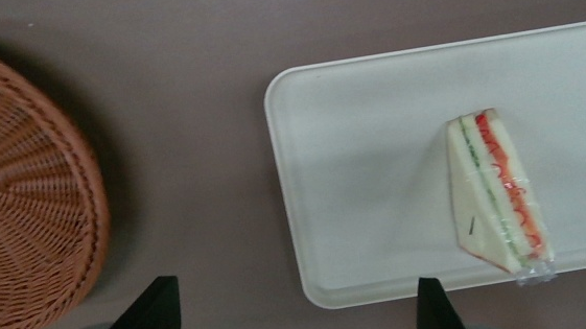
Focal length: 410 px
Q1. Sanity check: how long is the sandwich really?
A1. 14.9 centimetres

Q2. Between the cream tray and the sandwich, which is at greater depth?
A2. the cream tray

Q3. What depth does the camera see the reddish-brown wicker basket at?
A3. 39.0 centimetres

